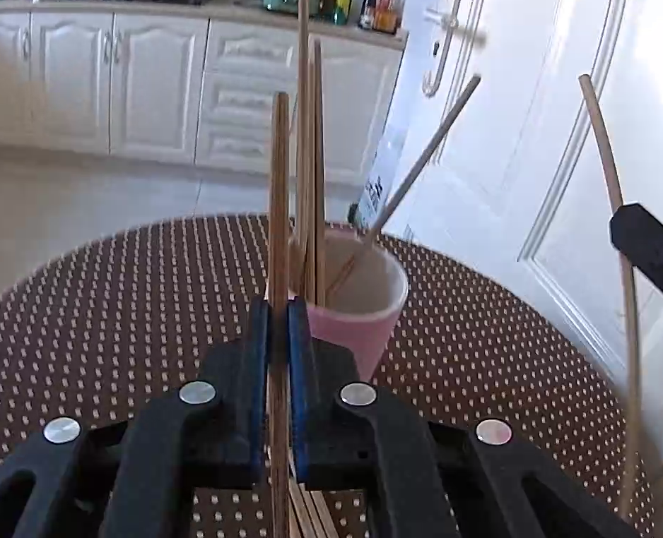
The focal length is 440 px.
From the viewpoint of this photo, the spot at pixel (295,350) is 0.09 m away.
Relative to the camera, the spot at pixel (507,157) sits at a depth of 0.62 m.
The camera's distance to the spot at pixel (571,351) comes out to 0.40 m.
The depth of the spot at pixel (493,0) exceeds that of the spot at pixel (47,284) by 0.29 m.
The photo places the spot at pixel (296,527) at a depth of 0.22 m.
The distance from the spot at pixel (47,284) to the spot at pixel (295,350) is 0.31 m.
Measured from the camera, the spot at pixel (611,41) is 0.40 m away.
